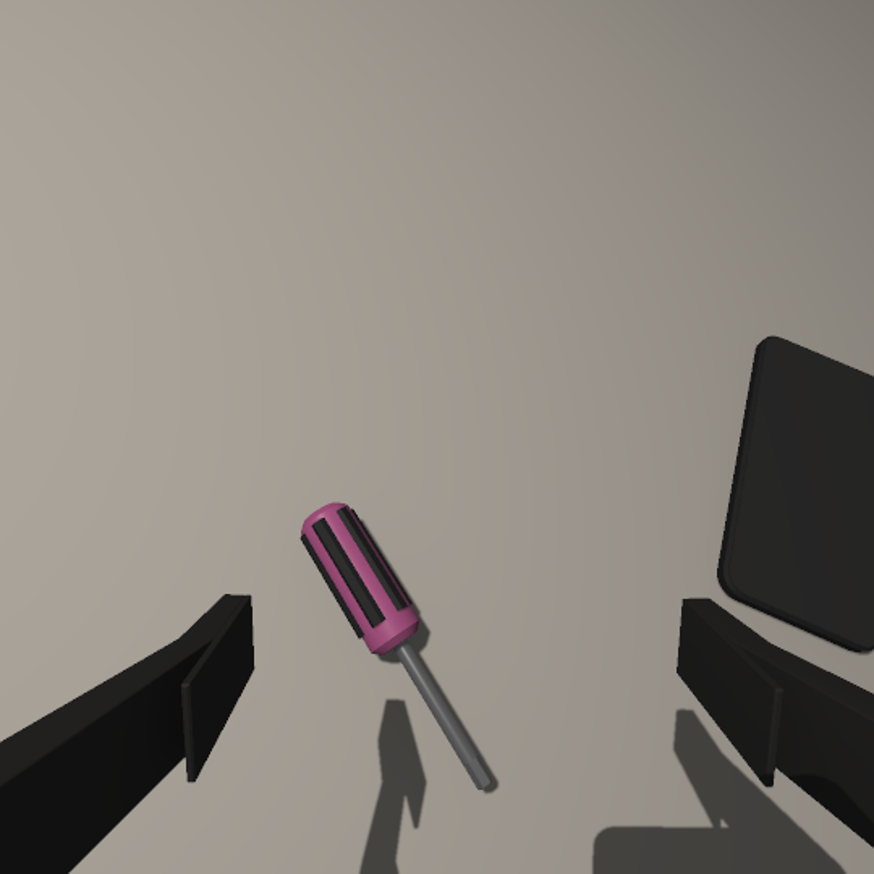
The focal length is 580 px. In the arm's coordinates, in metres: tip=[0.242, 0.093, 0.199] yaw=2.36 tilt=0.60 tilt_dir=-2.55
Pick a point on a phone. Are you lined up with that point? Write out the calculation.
Phone: at (810, 496)
Going straight down, the gripper lands at: (411, 662)
Gap right in the image ≈ 0.200 m
Gap up in the image ≈ 0.082 m
Image right, in the arm's axes = (cos(yaw), sin(yaw)) = (cos(2.36), sin(2.36)) = (-0.710, 0.704)
Image up, in the arm's axes = (-sin(yaw), cos(yaw)) = (-0.704, -0.710)
Move = gap right * image right + gap up * image up = 0.200 * (-0.710, 0.704) + 0.082 * (-0.704, -0.710) = (-0.200, 0.083) m
Target = tip + move = (0.242, 0.093) + (-0.200, 0.083) = (0.042, 0.176) m
Distance to move = sqrt((-0.200)^2 + 0.083^2) = 0.217 m
Lined up (within 0.02 m)? 0.217 >= 0.02, so no
